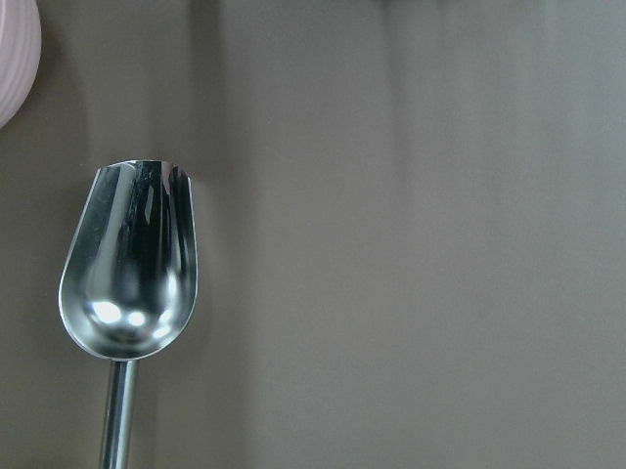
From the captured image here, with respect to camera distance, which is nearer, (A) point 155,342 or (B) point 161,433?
(A) point 155,342

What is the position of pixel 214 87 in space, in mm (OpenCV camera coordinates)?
(-77, -113, 351)

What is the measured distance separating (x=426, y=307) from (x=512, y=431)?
0.122 metres

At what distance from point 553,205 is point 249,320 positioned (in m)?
0.255

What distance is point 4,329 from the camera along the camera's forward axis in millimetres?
362

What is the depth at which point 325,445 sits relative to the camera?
1.196 ft

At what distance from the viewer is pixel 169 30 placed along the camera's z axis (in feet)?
1.146

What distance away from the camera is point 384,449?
36.4cm

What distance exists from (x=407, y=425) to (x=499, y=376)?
0.083 metres

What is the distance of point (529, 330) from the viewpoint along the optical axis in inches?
14.11

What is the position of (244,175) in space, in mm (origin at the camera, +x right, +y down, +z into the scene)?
(-55, -45, 354)

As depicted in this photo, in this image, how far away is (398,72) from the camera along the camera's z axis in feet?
1.146

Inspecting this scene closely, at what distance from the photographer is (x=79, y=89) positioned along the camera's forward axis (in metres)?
0.352

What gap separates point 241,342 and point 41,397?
168mm

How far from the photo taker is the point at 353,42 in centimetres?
34.9

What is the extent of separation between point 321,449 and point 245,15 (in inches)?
13.73

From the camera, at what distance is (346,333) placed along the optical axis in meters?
0.360

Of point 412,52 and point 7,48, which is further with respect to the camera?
point 412,52

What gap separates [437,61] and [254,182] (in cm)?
16.9

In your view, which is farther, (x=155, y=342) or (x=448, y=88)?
(x=448, y=88)

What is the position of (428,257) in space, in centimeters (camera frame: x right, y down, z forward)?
(9.0, 1.9, 35.6)
